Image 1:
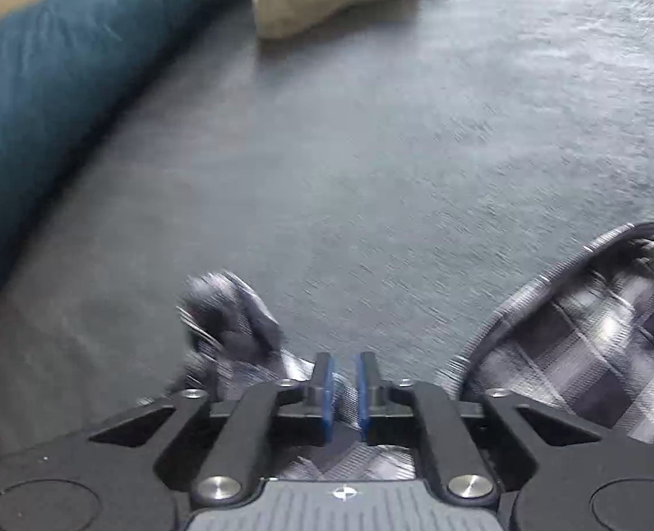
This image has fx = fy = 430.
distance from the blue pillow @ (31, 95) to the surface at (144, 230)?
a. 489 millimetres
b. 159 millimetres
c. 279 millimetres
c. 279 millimetres
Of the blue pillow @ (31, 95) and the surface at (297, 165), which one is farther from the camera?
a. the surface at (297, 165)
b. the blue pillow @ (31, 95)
b. the blue pillow @ (31, 95)
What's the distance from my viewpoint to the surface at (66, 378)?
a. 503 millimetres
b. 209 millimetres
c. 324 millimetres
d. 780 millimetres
c. 324 millimetres
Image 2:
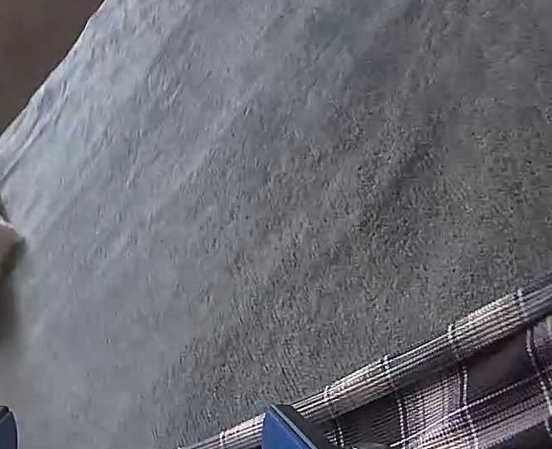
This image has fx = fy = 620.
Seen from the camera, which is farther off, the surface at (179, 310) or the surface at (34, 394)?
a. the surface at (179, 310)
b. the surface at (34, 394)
b. the surface at (34, 394)
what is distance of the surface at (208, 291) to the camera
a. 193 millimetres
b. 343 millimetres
b. 343 millimetres
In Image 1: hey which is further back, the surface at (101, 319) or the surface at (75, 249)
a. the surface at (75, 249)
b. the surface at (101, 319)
a. the surface at (75, 249)
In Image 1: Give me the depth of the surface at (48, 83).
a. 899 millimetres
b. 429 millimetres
b. 429 millimetres
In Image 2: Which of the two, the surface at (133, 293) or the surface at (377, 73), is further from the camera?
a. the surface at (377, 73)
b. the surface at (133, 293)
b. the surface at (133, 293)
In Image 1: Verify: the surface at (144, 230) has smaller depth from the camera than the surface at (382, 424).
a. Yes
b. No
b. No
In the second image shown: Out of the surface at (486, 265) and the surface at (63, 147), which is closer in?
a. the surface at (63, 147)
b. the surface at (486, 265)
b. the surface at (486, 265)
